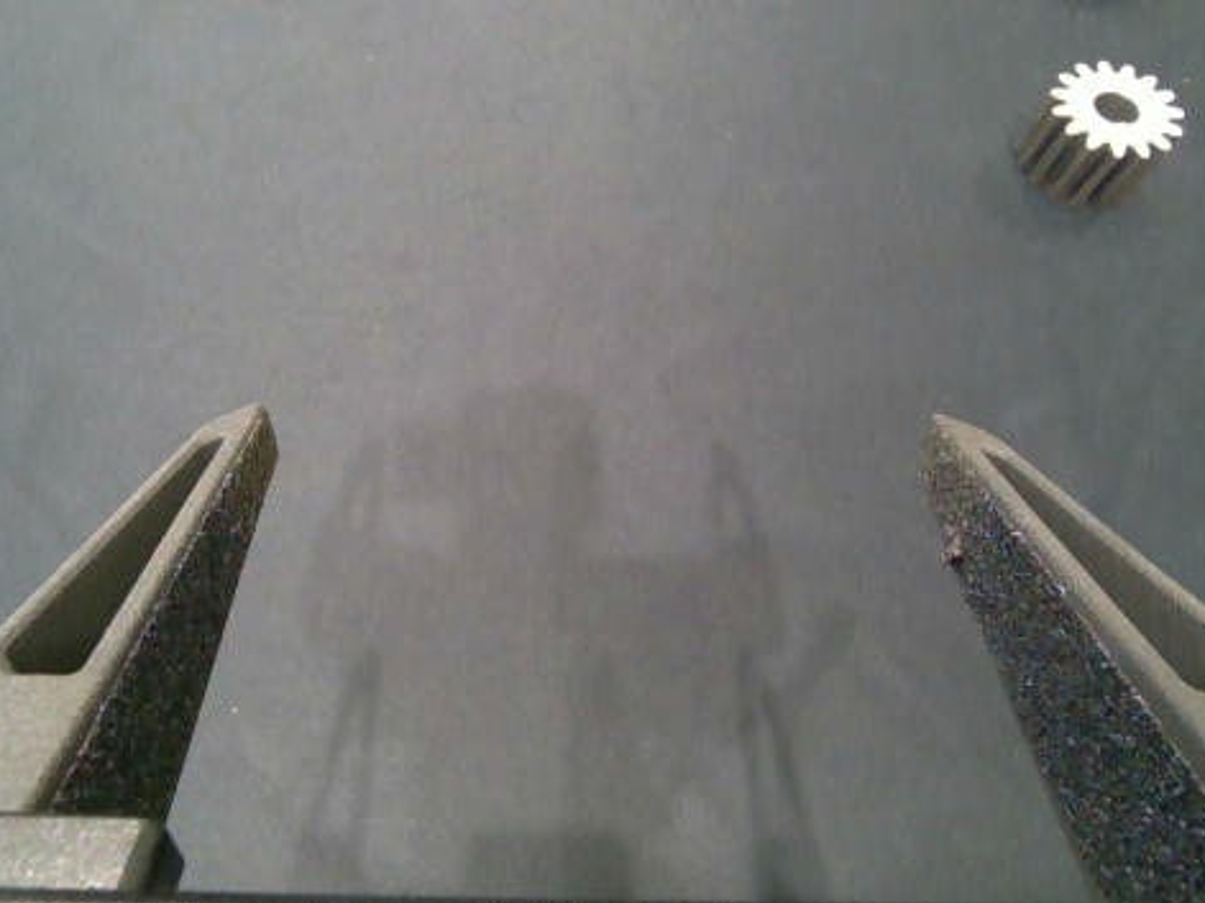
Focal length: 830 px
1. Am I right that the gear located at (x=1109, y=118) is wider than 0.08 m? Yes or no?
no
